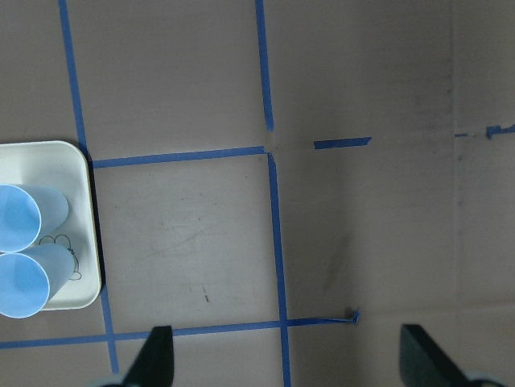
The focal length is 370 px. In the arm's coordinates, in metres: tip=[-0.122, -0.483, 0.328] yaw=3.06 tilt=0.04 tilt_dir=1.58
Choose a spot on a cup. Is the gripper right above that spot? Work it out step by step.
Cup: pixel (35, 273)
Going straight down, the gripper lands at: (268, 202)
Offset right in the picture ≈ -0.289 m
Offset up in the picture ≈ -0.080 m
Picture right, in the arm's axes = (cos(yaw), sin(yaw)) = (cos(3.06), sin(3.06)) = (-0.997, 0.082)
Picture up, in the arm's axes = (-sin(yaw), cos(yaw)) = (-0.082, -0.997)
Move = offset right · picture right + offset up · picture up = -0.289 · (-0.997, 0.082) + (-0.080) · (-0.082, -0.997) = (0.295, 0.056) m
Goal = tip + move = (-0.122, -0.483) + (0.295, 0.056) = (0.173, -0.427) m
Length of the move = √(0.295² + 0.056²) = 0.300 m
Lined up (within 0.02 m)? 0.300 ≥ 0.02, so no
